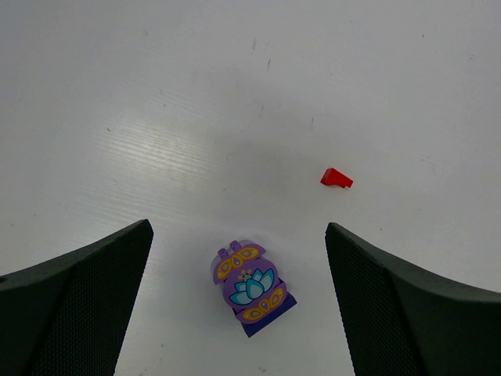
<question>With respect to the small red lego near (333, 178), does a leftward slide of the gripper in the camera image move it toward it or away from it?</question>
<answer>away from it</answer>
<question>As the camera sees it, are both 'the gripper isn't right of the small red lego near (333, 178)' and 'the small red lego near (333, 178) isn't left of the gripper' true?</question>
<answer>yes</answer>
